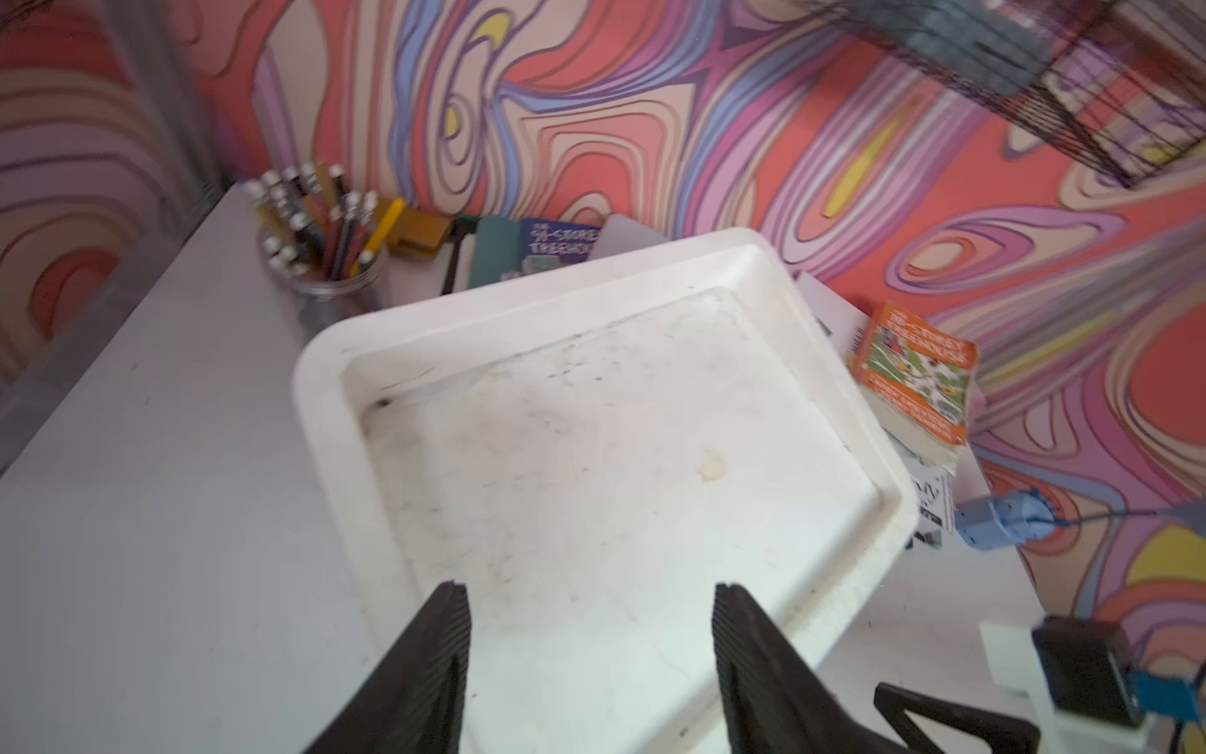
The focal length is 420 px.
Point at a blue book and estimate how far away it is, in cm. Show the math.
Position in the image: (554, 242)
Edge pixels: (521, 246), (592, 246)
Size in pixels = 592 - 521 = 71 px
Actual size ≈ 9.1 cm
Distance from the camera = focal length * actual size / size in pixels = 420 * 9.1 / 71 = 53.8 cm
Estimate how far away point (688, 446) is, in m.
0.223
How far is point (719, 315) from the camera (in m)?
0.283
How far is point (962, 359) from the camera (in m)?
0.558
